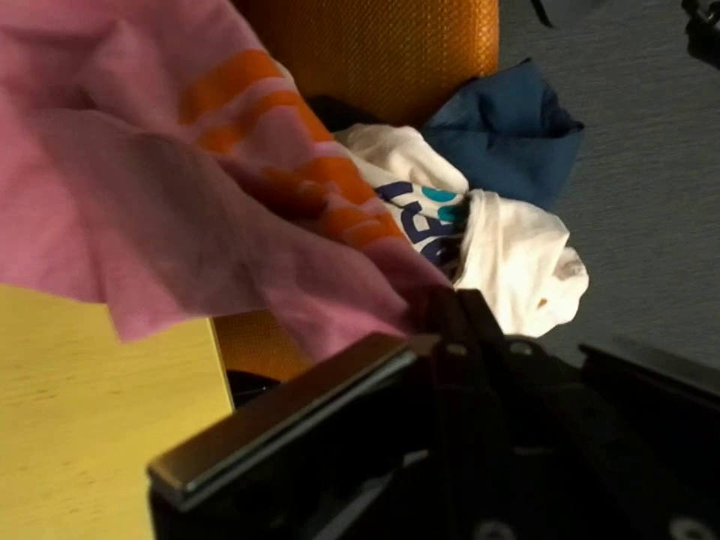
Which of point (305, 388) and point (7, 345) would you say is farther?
point (7, 345)

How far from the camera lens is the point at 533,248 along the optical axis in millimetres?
394

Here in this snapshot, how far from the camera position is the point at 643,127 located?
139.1 cm

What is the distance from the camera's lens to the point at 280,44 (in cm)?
55.7

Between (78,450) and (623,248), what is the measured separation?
1.43m

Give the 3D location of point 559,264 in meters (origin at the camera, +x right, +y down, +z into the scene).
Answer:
(0.158, -0.004, 0.435)

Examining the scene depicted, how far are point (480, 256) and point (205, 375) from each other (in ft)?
0.93

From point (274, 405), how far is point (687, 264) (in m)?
1.76

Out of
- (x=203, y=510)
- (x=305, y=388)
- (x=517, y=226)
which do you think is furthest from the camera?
(x=517, y=226)

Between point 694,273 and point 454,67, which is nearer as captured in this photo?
point 454,67

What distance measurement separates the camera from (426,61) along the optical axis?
0.43 m

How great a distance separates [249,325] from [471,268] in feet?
0.91

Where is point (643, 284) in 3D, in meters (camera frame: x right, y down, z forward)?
(0.819, 0.042, 1.583)

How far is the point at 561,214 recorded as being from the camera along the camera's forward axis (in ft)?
4.74

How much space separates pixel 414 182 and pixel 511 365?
0.31 m

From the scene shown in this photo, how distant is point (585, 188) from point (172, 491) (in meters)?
1.50

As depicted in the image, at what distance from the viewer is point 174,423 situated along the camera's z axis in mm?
526

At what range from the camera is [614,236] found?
4.930 feet

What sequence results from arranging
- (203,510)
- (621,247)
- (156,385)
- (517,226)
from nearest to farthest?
(203,510), (517,226), (156,385), (621,247)

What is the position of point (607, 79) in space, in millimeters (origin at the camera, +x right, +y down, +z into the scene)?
(597, -459, 1322)

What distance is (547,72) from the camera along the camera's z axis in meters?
1.29

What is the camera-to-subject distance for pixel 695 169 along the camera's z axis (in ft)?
4.81

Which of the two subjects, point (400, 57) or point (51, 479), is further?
point (51, 479)
